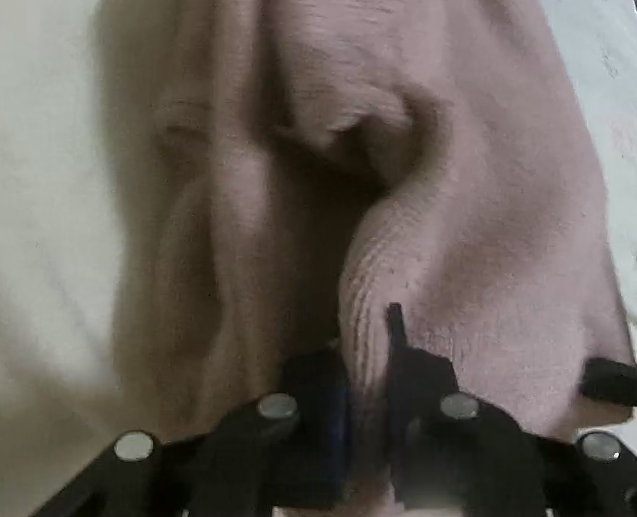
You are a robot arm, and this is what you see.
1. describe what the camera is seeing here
Black gripper fingers with silver round pins are at a crumpled dusty pink knit fabric lying on a pale sheet-like surface.
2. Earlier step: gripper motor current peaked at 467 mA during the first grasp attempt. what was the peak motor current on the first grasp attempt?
467 mA
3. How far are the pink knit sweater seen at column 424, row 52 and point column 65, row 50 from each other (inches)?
5.0
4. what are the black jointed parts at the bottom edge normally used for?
gripping and holding objects
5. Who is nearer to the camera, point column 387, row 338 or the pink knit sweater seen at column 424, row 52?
point column 387, row 338
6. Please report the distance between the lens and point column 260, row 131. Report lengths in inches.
4.8
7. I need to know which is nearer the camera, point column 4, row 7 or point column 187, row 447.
point column 187, row 447
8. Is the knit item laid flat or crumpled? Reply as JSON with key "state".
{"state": "crumpled"}
